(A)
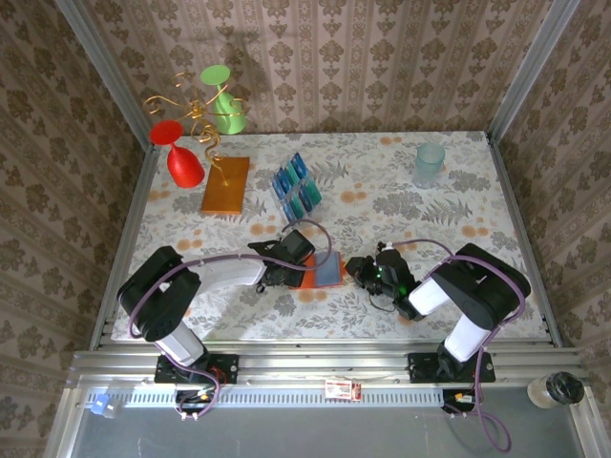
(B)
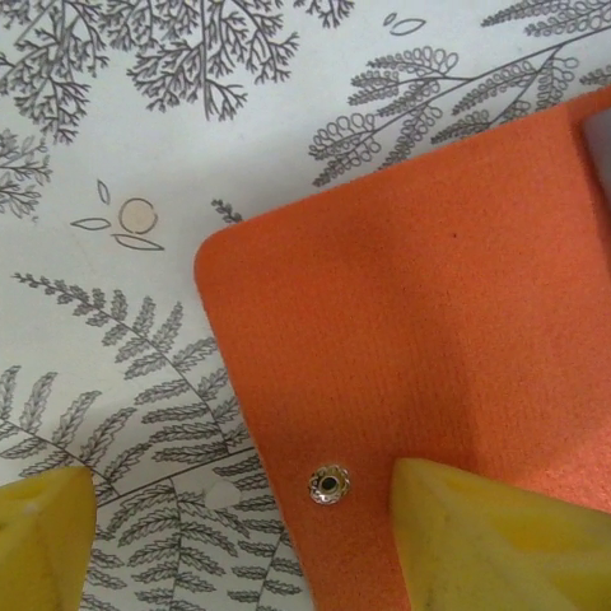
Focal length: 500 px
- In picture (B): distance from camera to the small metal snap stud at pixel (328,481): 9.1 cm.
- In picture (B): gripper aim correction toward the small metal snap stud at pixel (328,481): 1.6 cm to the right, 0.3 cm up.
